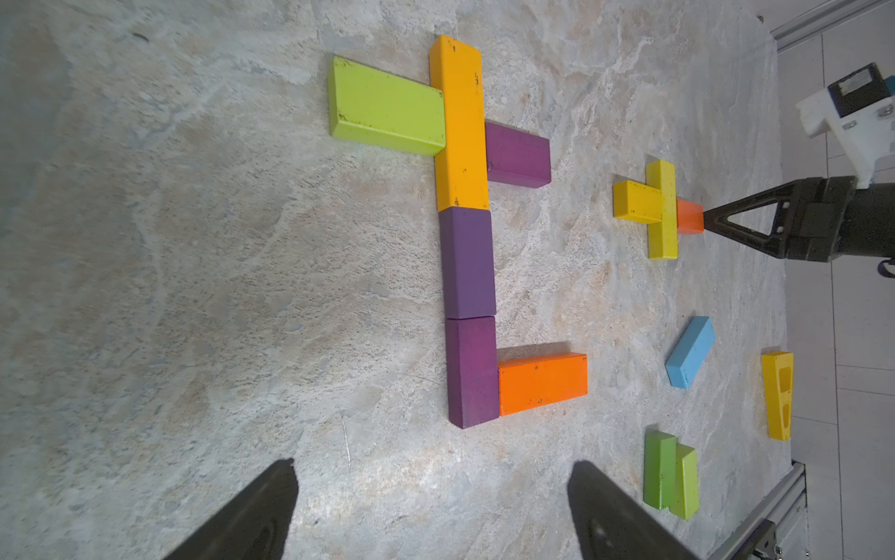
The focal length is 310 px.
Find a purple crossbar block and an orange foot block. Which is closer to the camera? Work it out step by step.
Purple crossbar block: pixel (467, 246), depth ≈ 17.9 cm
Orange foot block: pixel (545, 380), depth ≈ 20.8 cm
Depths: 17.9 < 20.8
Closer to the camera: purple crossbar block
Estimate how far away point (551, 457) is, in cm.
23.0
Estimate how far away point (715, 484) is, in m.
0.376
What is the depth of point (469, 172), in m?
0.180
